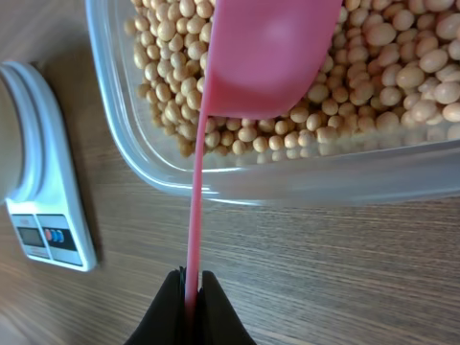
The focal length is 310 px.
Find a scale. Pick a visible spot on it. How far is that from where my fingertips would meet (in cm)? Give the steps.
Where the fingertips would meet: pixel (191, 286), depth: about 9.5 cm
Scale: pixel (43, 202), depth: about 31.1 cm
Ahead = object depth - fingertip depth = 31.1 - 9.5 = 21.6 cm
Right of the fingertips: about -14.9 cm
Down from the fingertips: about -0.4 cm
Distance = sqrt(ahead^2 + right^2 + down^2) = sqrt(21.6^2 + (-14.9)^2 + (-0.4)^2) = 26.2 cm
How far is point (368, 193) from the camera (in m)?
0.081
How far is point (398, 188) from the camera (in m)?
0.076
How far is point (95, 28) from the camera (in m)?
0.129
